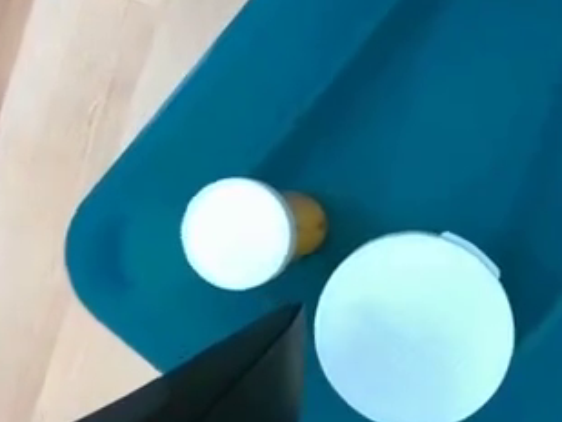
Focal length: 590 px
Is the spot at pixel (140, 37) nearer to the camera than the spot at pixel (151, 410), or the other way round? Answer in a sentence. Of the spot at pixel (151, 410) and the spot at pixel (140, 37), the one in front from the camera's view is the spot at pixel (151, 410).
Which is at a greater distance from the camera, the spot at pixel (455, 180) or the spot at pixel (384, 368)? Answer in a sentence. When the spot at pixel (455, 180) and the spot at pixel (384, 368) are compared by camera distance, the farther is the spot at pixel (455, 180).
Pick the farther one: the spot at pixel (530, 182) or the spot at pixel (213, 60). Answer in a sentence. Of the two, the spot at pixel (530, 182) and the spot at pixel (213, 60), the farther is the spot at pixel (530, 182).
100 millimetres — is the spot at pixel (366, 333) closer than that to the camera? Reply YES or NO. NO
